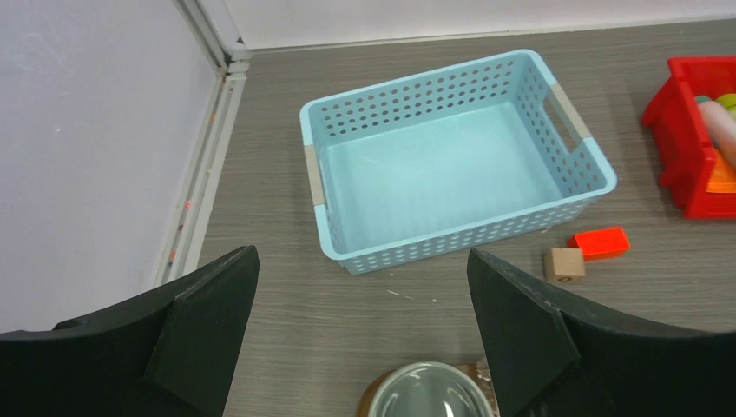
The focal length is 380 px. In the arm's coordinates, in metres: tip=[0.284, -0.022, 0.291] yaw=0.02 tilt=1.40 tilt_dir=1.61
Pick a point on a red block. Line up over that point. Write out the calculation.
Red block: at (604, 243)
Going straight down, the gripper lands at: (396, 360)
Offset right in the picture ≈ 0.225 m
Offset up in the picture ≈ 0.106 m
Picture right, in the arm's axes = (cos(yaw), sin(yaw)) = (cos(0.02), sin(0.02)) = (1.000, 0.020)
Picture up, in the arm's axes = (-sin(yaw), cos(yaw)) = (-0.020, 1.000)
Move = offset right × picture right + offset up × picture up = 0.225 × (1.000, 0.020) + 0.106 × (-0.020, 1.000) = (0.223, 0.111) m
Goal = tip + move = (0.284, -0.022) + (0.223, 0.111) = (0.507, 0.089) m
Length of the move = √(0.223² + 0.111²) = 0.249 m
Lined up already (within 0.02 m)? 0.249 ≥ 0.02, so no
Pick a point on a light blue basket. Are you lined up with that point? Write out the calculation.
Light blue basket: at (443, 167)
Going straight down, the gripper lands at: (396, 360)
Offset right in the picture ≈ 0.071 m
Offset up in the picture ≈ 0.230 m
Picture right, in the arm's axes = (cos(yaw), sin(yaw)) = (cos(0.02), sin(0.02)) = (1.000, 0.020)
Picture up, in the arm's axes = (-sin(yaw), cos(yaw)) = (-0.020, 1.000)
Move = offset right × picture right + offset up × picture up = 0.071 × (1.000, 0.020) + 0.230 × (-0.020, 1.000) = (0.066, 0.231) m
Goal = tip + move = (0.284, -0.022) + (0.066, 0.231) = (0.350, 0.209) m
Length of the move = √(0.066² + 0.231²) = 0.240 m
Lined up (within 0.02 m)? 0.240 ≥ 0.02, so no
